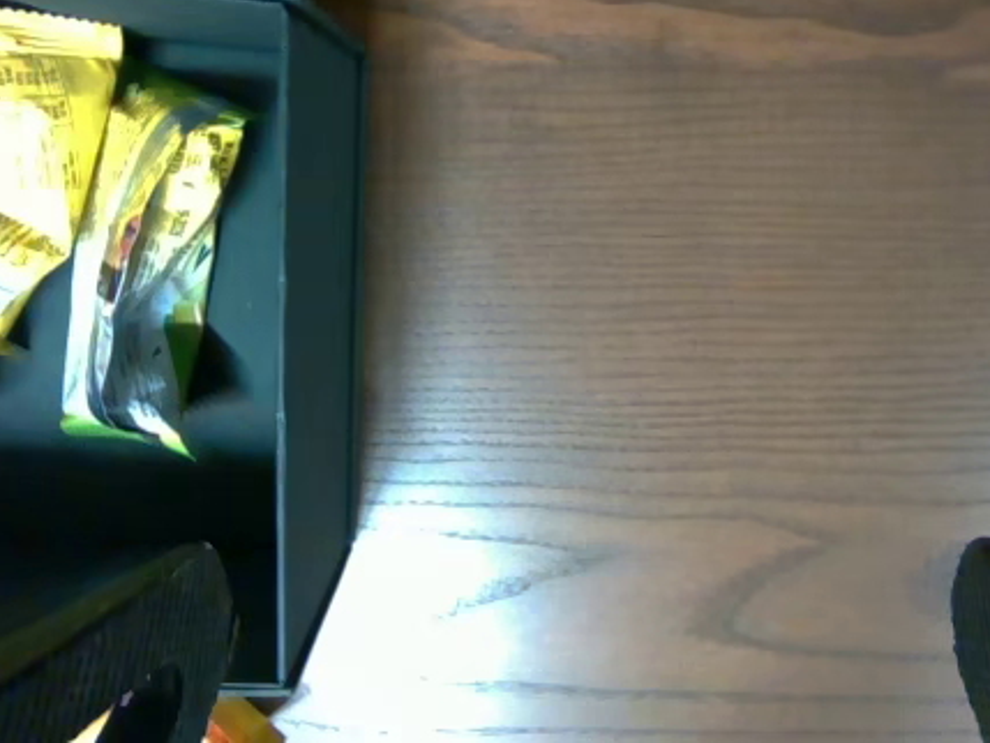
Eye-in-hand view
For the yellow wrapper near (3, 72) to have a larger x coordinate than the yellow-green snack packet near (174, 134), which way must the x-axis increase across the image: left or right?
Left
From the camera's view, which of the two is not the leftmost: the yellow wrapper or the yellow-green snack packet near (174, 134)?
The yellow-green snack packet
